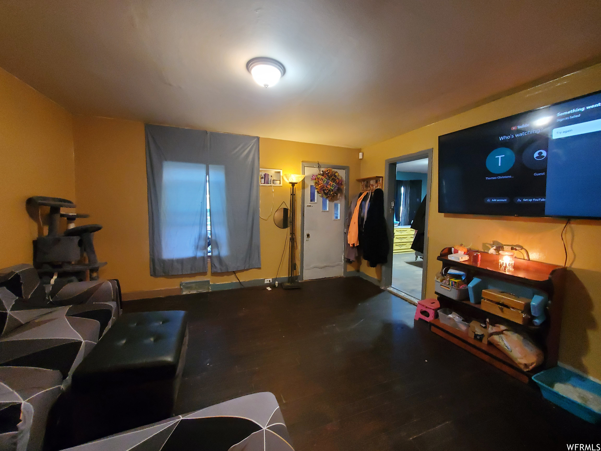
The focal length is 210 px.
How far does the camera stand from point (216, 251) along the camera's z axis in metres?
3.30

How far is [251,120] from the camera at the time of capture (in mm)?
2764

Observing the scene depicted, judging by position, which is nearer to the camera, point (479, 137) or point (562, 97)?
point (562, 97)

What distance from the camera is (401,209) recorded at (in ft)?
20.5

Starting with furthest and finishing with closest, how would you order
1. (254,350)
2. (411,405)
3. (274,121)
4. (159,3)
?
1. (274,121)
2. (254,350)
3. (411,405)
4. (159,3)

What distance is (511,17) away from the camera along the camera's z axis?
1209mm

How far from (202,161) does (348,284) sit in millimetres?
3080

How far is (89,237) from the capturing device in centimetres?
241

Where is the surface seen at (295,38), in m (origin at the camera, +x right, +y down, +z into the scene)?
(-0.04, -1.22, 1.40)

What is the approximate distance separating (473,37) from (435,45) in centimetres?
21

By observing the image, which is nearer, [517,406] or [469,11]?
[469,11]

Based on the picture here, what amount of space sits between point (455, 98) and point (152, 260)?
13.5ft

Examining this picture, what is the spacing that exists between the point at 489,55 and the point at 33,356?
11.2ft

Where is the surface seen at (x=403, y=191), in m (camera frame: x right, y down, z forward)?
(2.97, -0.99, 6.21)

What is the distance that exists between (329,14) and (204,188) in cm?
259

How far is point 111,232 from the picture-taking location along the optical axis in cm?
288

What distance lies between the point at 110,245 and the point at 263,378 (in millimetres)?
2733

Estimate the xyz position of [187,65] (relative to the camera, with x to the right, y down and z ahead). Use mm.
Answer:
(-888, -1252, 1686)

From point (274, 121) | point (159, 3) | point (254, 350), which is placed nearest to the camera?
point (159, 3)

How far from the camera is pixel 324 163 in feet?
12.8

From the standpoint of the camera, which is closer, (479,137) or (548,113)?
(548,113)

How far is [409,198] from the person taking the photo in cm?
624

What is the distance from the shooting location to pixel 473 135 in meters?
2.18
